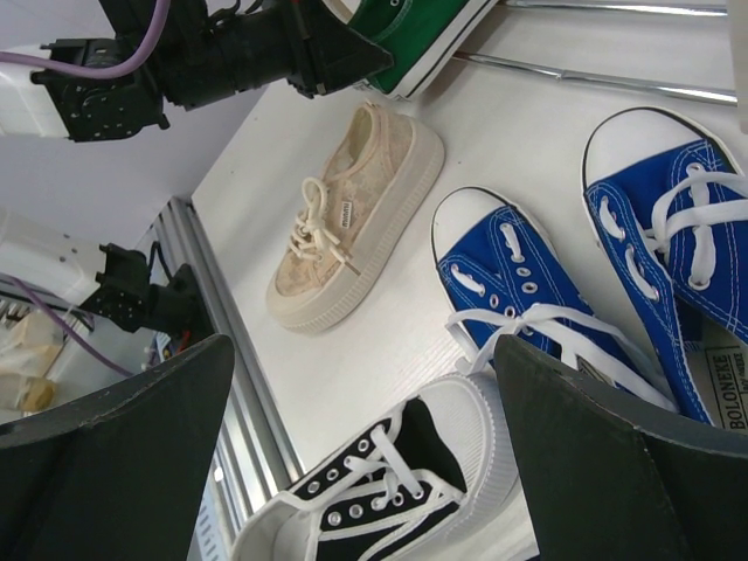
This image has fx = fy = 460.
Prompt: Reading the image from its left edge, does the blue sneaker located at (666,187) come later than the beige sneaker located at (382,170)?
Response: Yes.

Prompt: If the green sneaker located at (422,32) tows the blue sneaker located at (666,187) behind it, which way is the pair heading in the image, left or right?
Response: Left.

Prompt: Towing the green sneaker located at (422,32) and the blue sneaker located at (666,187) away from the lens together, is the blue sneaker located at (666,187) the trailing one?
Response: Yes.

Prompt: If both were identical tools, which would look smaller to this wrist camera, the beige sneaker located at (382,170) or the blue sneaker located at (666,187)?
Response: The beige sneaker.

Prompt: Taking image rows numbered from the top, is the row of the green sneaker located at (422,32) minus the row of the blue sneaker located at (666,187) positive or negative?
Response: Negative.

